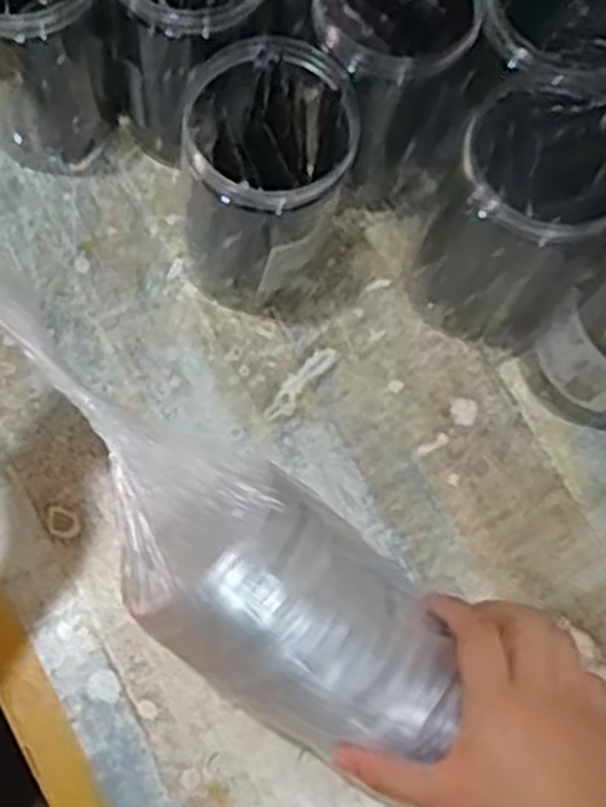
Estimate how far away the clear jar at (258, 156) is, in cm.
53.9
